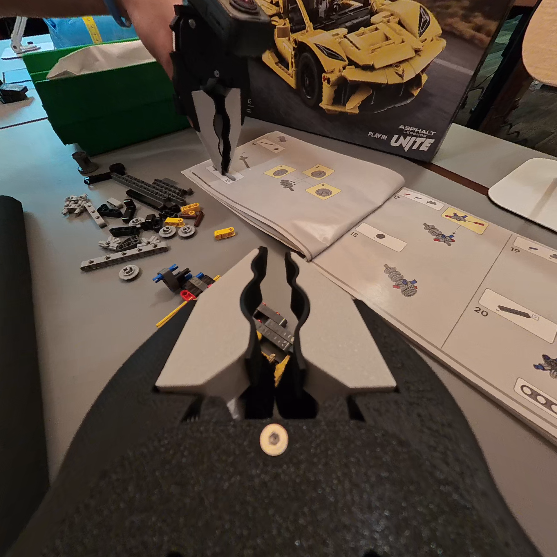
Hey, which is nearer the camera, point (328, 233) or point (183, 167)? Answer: Point (328, 233)
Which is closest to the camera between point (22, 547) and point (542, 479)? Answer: Point (22, 547)
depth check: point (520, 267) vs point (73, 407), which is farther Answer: Point (520, 267)
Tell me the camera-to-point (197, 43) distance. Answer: 24 cm
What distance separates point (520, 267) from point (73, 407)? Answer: 41 cm
